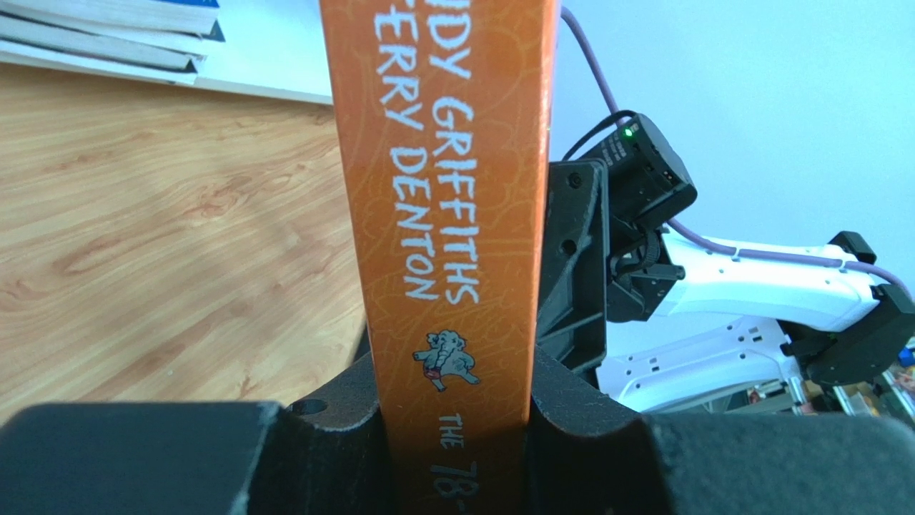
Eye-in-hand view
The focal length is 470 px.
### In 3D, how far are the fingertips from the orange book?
It's 103 mm.

